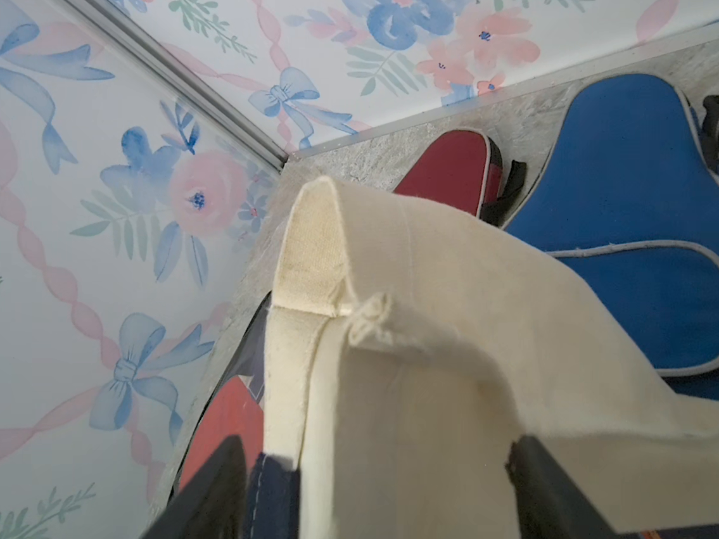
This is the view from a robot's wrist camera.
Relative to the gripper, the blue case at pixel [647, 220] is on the right.
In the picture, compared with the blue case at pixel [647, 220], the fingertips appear lower.
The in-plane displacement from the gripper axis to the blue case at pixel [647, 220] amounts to 181 mm right and 51 mm down.
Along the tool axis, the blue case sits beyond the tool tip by 212 mm.
